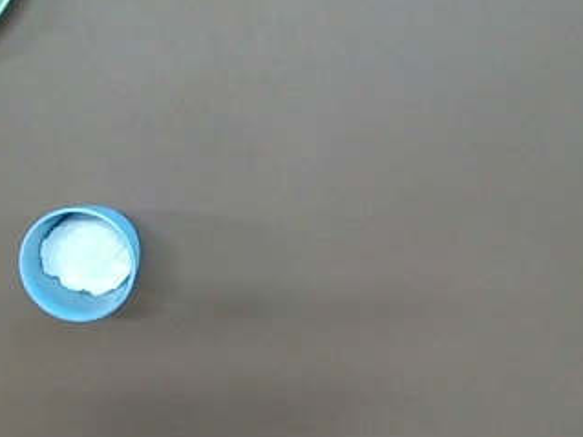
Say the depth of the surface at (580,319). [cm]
~61.7 cm.

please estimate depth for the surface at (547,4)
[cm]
~58.2 cm.

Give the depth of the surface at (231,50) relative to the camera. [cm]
~56.5 cm.

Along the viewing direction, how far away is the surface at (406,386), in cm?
~61.1 cm.

